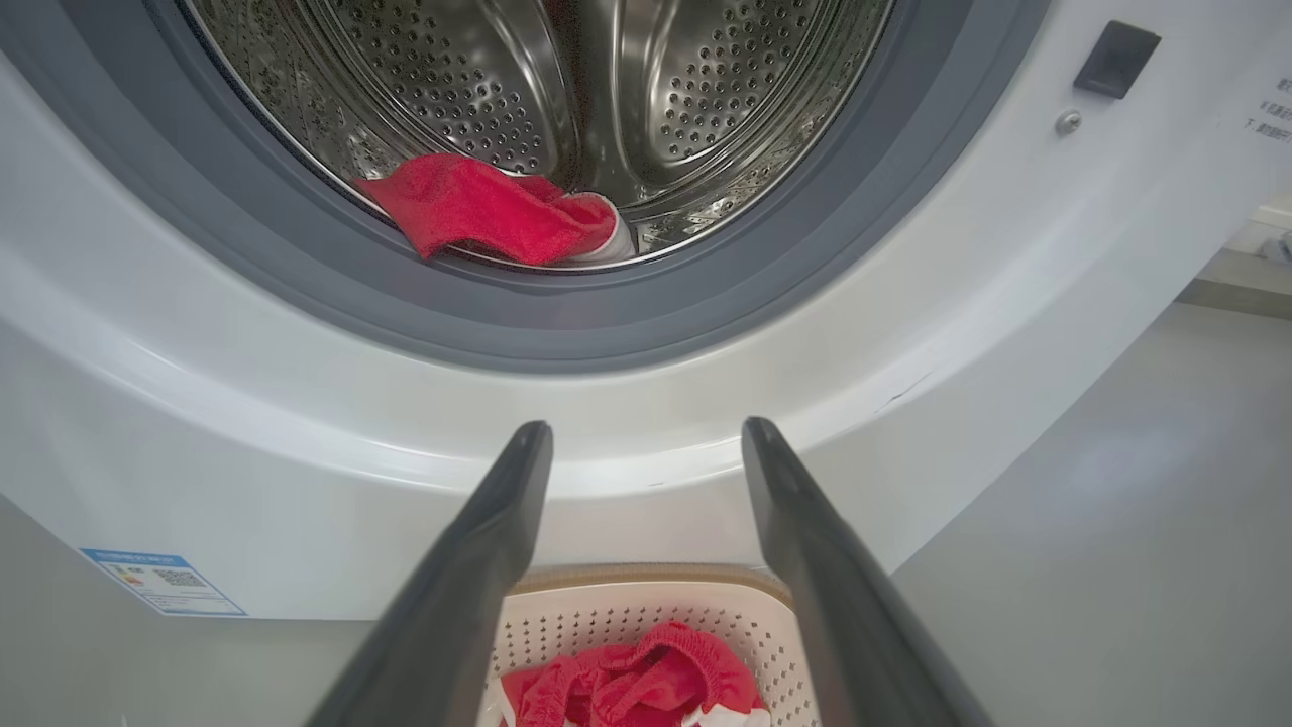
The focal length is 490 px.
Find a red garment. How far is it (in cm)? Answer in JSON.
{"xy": [450, 200], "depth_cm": 25.3}
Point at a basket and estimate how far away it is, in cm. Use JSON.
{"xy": [580, 609], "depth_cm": 35.9}
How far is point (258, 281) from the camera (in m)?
0.196
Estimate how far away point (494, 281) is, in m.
0.251
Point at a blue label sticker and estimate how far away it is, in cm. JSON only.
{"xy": [158, 577], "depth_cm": 32.8}
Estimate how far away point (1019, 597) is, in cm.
54.4
